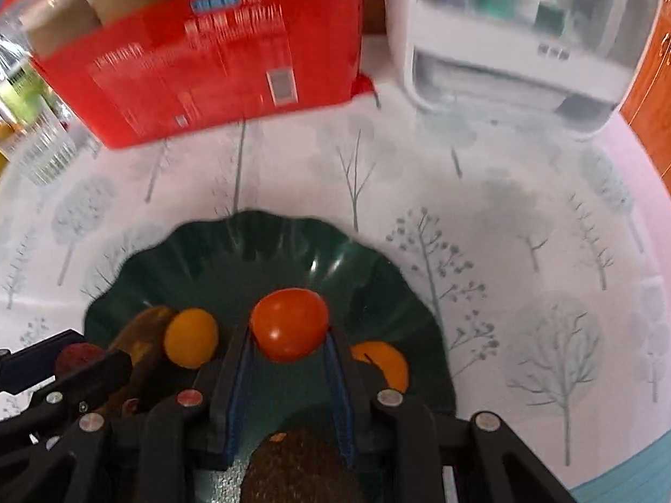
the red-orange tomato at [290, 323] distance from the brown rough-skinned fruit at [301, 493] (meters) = 0.076
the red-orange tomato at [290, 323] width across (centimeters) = 2.8
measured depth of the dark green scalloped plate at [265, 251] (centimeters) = 21.1
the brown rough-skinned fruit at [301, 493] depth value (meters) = 0.109
